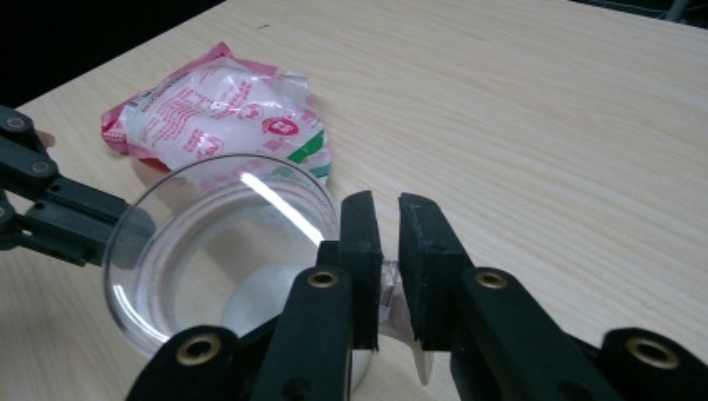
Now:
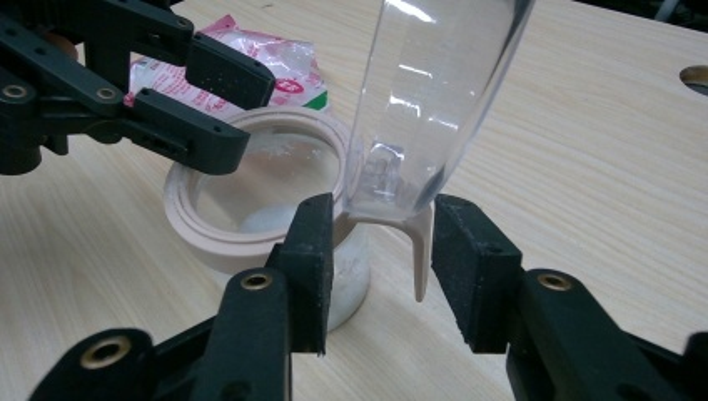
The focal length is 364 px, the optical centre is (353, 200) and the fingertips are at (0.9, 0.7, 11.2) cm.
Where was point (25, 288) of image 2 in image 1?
[21, 369]
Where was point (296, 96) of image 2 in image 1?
[290, 138]
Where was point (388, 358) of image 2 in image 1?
out of view
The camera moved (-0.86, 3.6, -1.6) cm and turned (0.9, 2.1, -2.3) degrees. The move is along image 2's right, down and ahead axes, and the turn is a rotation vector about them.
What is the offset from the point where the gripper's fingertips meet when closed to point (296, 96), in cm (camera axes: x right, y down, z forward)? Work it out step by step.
Match in image 1: (290, 138)
Lens distortion: small
Without the rotation = (290, 138) rotated by (-0.9, -2.1, 2.3) degrees = (279, 141)
Disparity in y = 141 - 96 = 45 px
Pixels from centre = 141 - 200 = -59 px
Depth = (focal length × move down - pixels from centre × move ahead) / disparity = (364 × 3.6 - (-59) × (-1.6)) / 45 = (1310.4 - 94.4) / 45 = 1216 / 45 = 27.0 cm
Right of the camera = (x - centre x) × depth / focal length = (296 - 353) × 27.0 / 364 = -4.2 cm
Down from the camera = (y - centre y) × depth / focal length = (96 - 200) × 27.0 / 364 = -7.7 cm
From the fingertips = (right, down, depth) - fingertips = (-4.2, -7.7, 27.0) - (0.9, 0.7, 11.2) = (-5.1, -8.4, 15.8) cm
Between the fingers? no
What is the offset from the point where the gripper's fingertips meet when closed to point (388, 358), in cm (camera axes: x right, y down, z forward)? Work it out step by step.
Match in image 1: out of view, so can't triangulate
Depth ≈ 18.4 cm
Right of the camera = (x - centre x) × depth / focal length = (388 - 353) × 18.4 / 364 = 1.8 cm
Down from the camera = (y - centre y) × depth / focal length = (358 - 200) × 18.4 / 364 = 8.0 cm
From the fingertips = (right, down, depth) - fingertips = (1.8, 8.0, 18.4) - (0.9, 0.7, 11.2) = (0.9, 7.3, 7.2) cm
Between the fingers? no
